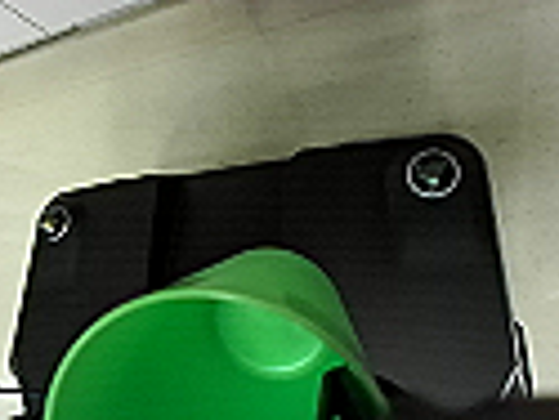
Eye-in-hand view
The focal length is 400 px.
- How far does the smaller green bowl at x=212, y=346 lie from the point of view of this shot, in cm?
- About 17.7 cm
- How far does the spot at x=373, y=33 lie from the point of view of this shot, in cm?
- About 80.5 cm
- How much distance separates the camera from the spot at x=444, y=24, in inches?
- About 29.8 in
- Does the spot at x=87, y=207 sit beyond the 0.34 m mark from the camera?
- Yes
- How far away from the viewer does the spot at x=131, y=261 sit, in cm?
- About 56.6 cm
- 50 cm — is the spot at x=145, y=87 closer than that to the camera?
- No
